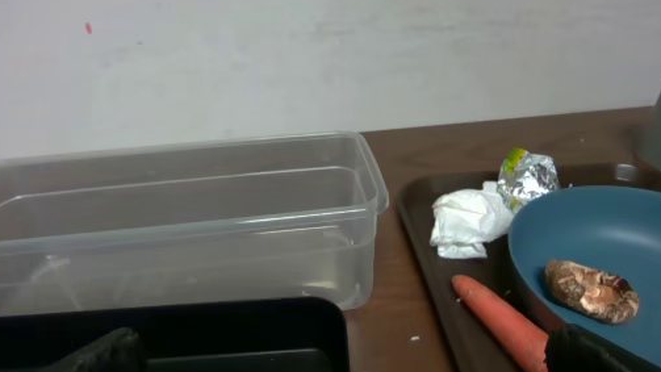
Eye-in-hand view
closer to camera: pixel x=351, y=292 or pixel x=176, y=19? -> Pixel x=351, y=292.
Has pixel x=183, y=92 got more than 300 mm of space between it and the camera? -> Yes.
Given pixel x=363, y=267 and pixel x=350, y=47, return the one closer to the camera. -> Pixel x=363, y=267.
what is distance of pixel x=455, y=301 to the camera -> Around 323 mm.
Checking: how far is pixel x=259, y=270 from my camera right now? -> Around 292 mm.
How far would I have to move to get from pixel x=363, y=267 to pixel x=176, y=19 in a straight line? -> Around 402 mm.
